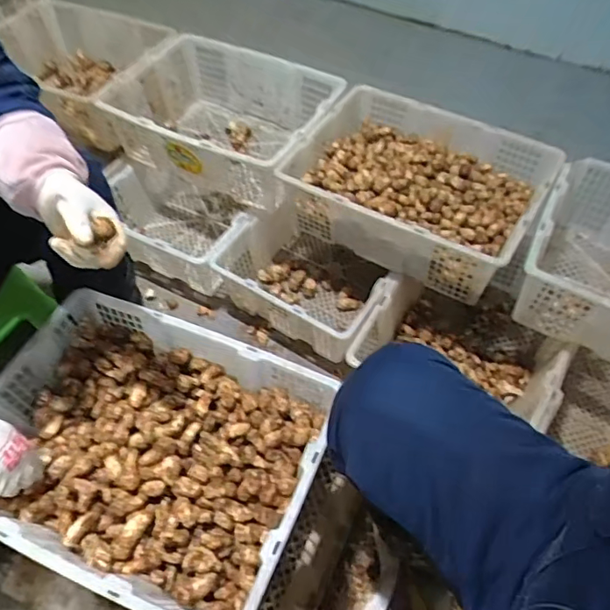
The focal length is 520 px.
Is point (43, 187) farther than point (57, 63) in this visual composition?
No

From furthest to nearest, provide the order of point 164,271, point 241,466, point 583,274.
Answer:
point 164,271 > point 583,274 > point 241,466

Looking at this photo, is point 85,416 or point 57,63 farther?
point 57,63

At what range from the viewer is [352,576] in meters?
0.93

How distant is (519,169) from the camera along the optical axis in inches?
45.14

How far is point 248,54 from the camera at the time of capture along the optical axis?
137.2 centimetres

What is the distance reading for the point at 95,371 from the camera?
862 millimetres

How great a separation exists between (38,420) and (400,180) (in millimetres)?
822

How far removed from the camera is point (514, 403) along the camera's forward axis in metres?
1.09

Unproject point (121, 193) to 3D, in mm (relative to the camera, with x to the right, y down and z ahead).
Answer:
(-476, -290, 1342)

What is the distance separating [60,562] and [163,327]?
0.36 m

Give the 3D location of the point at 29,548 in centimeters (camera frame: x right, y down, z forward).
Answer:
(-34.0, 30.0, 63.9)

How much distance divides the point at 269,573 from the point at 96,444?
0.34 meters

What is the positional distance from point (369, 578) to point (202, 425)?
42.7 centimetres

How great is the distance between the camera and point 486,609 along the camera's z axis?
0.53m

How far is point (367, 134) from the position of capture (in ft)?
4.08

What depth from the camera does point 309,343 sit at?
1.22m

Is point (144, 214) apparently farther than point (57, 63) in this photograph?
No

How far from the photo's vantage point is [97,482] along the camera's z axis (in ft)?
2.43

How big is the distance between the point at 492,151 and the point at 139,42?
1046 mm

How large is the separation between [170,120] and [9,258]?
2.598ft

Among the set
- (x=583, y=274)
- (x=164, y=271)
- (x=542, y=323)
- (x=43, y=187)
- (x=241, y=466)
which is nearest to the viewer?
(x=43, y=187)

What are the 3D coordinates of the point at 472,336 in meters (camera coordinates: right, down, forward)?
(0.388, 0.074, 1.196)
